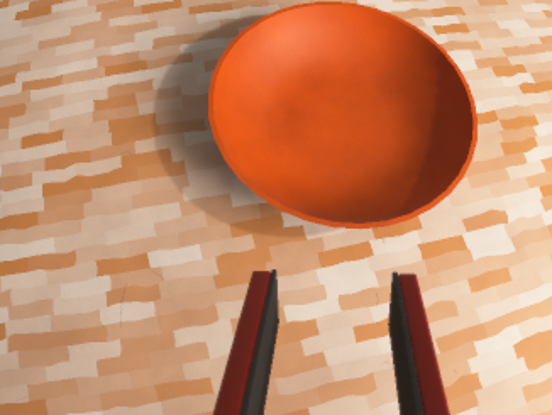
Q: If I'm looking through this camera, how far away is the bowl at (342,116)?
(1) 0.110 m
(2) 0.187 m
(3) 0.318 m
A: 3
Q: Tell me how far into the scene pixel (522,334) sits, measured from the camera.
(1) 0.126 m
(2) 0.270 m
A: 2
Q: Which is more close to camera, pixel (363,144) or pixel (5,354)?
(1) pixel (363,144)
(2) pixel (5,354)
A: 2
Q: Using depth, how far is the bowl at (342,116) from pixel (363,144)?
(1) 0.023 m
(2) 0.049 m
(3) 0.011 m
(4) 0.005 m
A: 1
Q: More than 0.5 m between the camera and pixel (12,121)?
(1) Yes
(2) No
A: 2
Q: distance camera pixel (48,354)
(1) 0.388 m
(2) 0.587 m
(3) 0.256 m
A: 3
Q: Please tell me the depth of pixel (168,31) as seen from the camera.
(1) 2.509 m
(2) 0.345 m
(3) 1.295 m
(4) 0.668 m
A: 2
